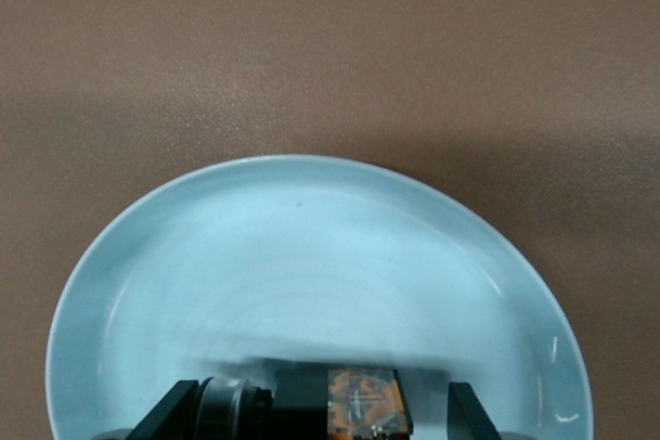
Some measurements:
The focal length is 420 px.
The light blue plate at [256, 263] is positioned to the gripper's left.
